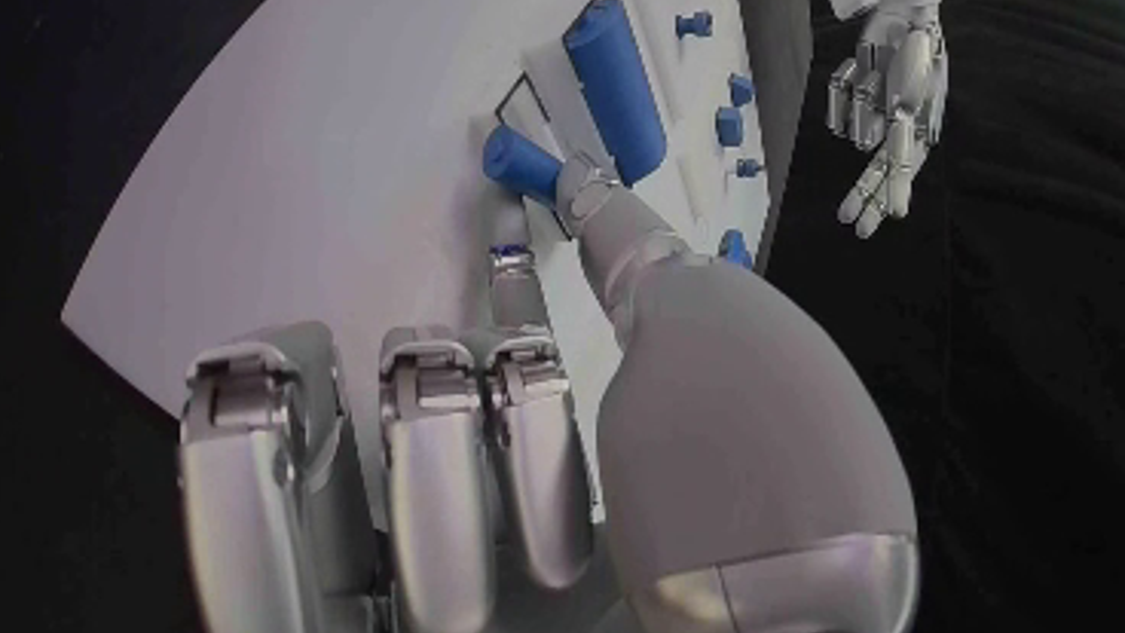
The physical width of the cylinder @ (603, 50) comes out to 2.4 cm.
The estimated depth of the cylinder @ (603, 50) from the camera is 14.2 cm.
